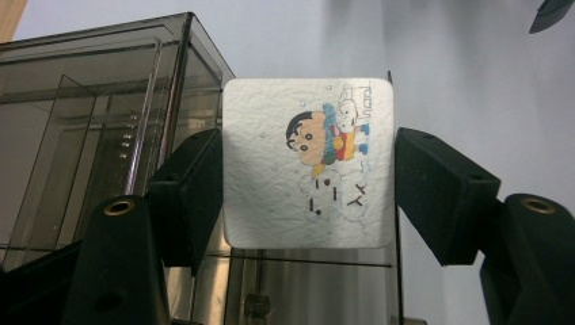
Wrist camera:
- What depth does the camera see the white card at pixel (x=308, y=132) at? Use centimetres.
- approx. 9.6 centimetres
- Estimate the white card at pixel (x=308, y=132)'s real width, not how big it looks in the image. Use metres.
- approx. 0.056 metres
